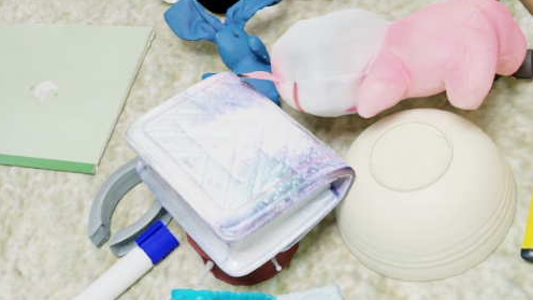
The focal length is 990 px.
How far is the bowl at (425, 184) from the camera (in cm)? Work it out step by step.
Opposite edges: (337, 208), (516, 208)
True size: about 14.5 cm
Apparent size = 516 - 337 = 179 px
Depth = focal length * true size / apparent size = 990 * 14.5 / 179 = 80.2 cm
